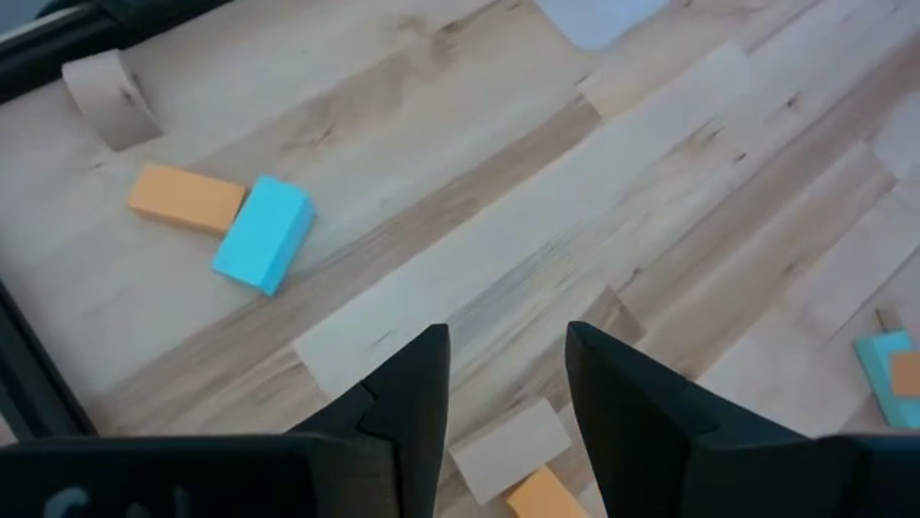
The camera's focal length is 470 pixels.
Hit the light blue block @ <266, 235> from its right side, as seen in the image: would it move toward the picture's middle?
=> no
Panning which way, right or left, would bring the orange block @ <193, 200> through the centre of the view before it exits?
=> left
